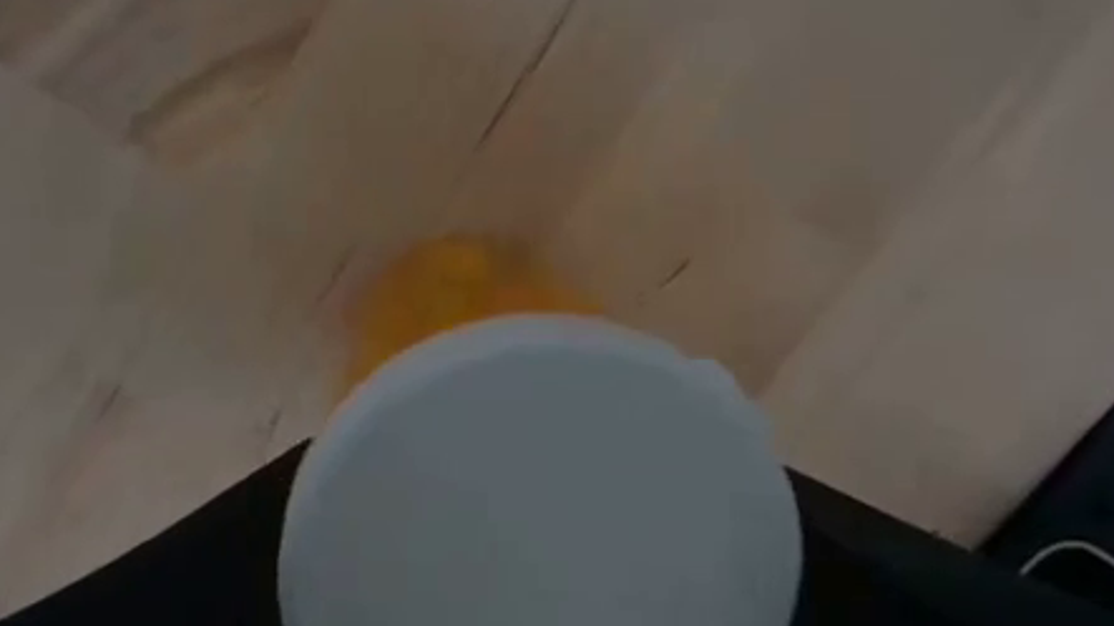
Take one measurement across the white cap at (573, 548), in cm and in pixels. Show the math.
Real span: about 4.6 cm
Edge pixels: (305, 456), (787, 622)
Span in pixels = sqrt((787 - 305)^2 + (622 - 456)^2) = 510 px
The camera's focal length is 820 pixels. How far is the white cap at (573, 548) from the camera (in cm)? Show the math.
Depth = focal length * real span / span in pixels = 820 * 4.6 / 510 = 7.4 cm
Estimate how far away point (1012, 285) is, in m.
0.138
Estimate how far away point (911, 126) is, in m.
0.129
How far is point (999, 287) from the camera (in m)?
0.138
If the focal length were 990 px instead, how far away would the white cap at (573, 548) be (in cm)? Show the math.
Depth = focal length * real span / span in pixels = 990 * 4.6 / 510 = 8.9 cm
